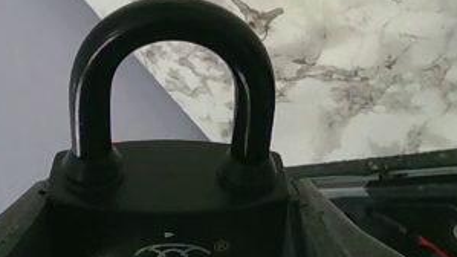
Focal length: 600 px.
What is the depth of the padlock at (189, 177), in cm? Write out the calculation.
True size ≈ 5.3 cm
Opposite edges: (51, 177), (285, 177)
Size in pixels = 285 - 51 = 234 px
Distance from the camera = focal length * true size / size in pixels = 600 * 5.3 / 234 = 13.6 cm
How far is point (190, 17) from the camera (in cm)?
11.2
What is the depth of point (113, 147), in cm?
13.7
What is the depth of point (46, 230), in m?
0.122
